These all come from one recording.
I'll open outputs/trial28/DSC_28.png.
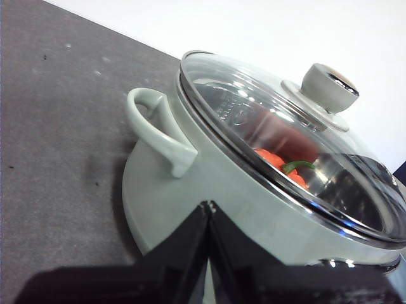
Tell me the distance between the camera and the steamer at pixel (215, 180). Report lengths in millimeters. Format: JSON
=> {"result_mm": 182}
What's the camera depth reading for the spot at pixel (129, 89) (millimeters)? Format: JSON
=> {"result_mm": 480}
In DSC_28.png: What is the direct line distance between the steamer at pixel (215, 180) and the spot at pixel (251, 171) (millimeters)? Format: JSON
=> {"result_mm": 25}
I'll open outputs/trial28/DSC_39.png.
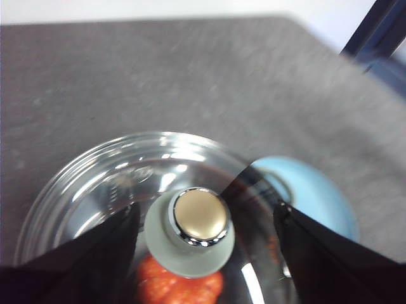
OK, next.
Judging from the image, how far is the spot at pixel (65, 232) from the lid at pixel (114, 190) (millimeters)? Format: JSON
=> {"result_mm": 62}
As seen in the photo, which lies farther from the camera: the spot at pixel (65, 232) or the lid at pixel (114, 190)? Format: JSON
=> {"result": "lid at pixel (114, 190)"}
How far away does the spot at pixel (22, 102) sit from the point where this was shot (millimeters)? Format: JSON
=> {"result_mm": 453}
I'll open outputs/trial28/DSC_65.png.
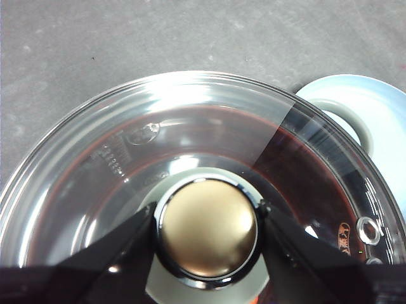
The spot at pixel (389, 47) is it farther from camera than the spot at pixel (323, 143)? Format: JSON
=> {"result": true}
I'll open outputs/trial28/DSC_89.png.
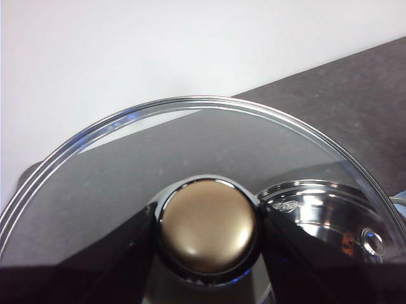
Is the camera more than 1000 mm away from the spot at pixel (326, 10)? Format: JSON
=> {"result": false}
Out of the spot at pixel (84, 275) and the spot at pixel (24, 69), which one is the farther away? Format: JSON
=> {"result": "spot at pixel (24, 69)"}
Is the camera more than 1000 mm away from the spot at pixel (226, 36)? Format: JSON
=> {"result": false}
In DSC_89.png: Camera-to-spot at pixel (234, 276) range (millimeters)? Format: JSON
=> {"result_mm": 102}
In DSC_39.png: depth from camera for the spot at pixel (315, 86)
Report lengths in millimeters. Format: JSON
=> {"result_mm": 723}
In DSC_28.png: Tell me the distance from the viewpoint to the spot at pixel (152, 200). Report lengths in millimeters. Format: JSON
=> {"result_mm": 220}
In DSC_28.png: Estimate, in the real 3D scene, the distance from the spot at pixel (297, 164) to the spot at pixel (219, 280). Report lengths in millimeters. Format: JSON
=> {"result_mm": 215}
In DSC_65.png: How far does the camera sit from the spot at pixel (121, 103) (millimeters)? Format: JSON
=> {"result_mm": 198}
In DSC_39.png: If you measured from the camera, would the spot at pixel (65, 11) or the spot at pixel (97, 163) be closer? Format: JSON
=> {"result": "spot at pixel (97, 163)"}
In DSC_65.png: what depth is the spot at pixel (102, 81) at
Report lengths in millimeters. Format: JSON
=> {"result_mm": 362}
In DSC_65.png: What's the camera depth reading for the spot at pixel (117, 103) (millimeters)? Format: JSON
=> {"result_mm": 198}
